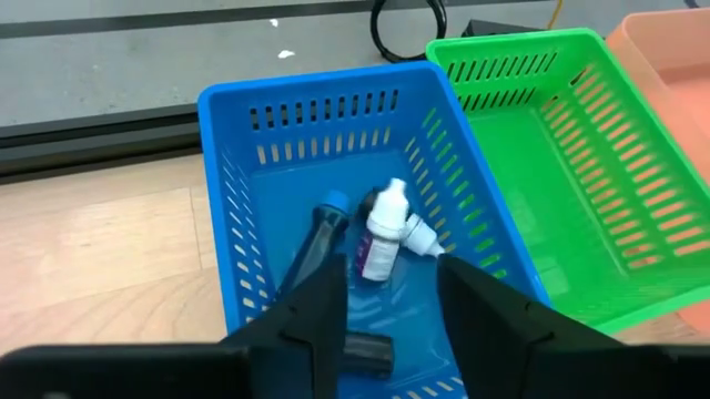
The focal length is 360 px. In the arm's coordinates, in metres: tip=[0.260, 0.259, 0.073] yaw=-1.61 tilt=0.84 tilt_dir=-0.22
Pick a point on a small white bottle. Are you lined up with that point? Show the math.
Small white bottle: at (383, 226)
Going straight down, the gripper lands at: (348, 311)
Gap right in the picture ~ 0.010 m
Gap up in the picture ~ 0.032 m
Picture right, in the arm's axes = (cos(yaw), sin(yaw)) = (cos(-1.61), sin(-1.61)) = (-0.039, -0.999)
Picture up, in the arm's axes = (-sin(yaw), cos(yaw)) = (0.999, -0.039)
Move = gap right * picture right + gap up * picture up = 0.010 * (-0.039, -0.999) + 0.032 * (0.999, -0.039) = (0.032, -0.011) m
New position = tip + move = (0.260, 0.259) + (0.032, -0.011) = (0.292, 0.248) m
Distance to move = sqrt(0.032**2 + (-0.011)**2) = 0.034 m
Lined up (within 0.02 m)? 0.034 >= 0.02, so no
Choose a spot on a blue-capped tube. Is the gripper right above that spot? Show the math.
Blue-capped tube: at (323, 237)
Going straight down, the gripper lands at: (348, 311)
Gap right in the picture ~ -0.016 m
Gap up in the picture ~ 0.030 m
Picture right, in the arm's axes = (cos(yaw), sin(yaw)) = (cos(-1.61), sin(-1.61)) = (-0.039, -0.999)
Picture up, in the arm's axes = (-sin(yaw), cos(yaw)) = (0.999, -0.039)
Move = gap right * picture right + gap up * picture up = -0.016 * (-0.039, -0.999) + 0.030 * (0.999, -0.039) = (0.031, 0.015) m
New position = tip + move = (0.260, 0.259) + (0.031, 0.015) = (0.291, 0.274) m
Distance to move = sqrt(0.031**2 + 0.015**2) = 0.034 m
Lined up (within 0.02 m)? 0.034 >= 0.02, so no
